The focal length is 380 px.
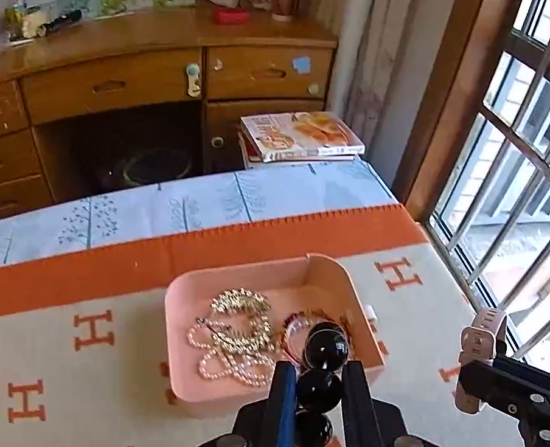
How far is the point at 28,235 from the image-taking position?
0.431 meters

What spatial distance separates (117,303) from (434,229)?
2.899 ft

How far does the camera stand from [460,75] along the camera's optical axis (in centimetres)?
71.5

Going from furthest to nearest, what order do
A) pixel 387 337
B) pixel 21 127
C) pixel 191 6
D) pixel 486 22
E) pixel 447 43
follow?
pixel 191 6, pixel 21 127, pixel 447 43, pixel 486 22, pixel 387 337

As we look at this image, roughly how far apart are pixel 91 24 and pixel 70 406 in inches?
47.42

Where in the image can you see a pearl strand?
(223, 363)

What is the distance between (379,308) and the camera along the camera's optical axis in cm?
38.6

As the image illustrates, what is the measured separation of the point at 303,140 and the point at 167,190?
1.286 ft

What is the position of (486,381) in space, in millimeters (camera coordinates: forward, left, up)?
(152, -105, -76)

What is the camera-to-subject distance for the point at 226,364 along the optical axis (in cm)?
32.2

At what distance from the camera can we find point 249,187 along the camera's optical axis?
0.520 meters

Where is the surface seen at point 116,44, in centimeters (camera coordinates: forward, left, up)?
(82.4, 41.1, 47.2)

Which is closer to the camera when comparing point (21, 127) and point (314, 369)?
point (314, 369)

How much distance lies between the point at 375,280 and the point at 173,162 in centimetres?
103.4

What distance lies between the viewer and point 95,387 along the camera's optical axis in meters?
0.298

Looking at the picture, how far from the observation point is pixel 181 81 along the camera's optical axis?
900mm

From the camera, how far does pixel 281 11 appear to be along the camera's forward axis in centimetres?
100.9

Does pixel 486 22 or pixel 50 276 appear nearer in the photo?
pixel 50 276
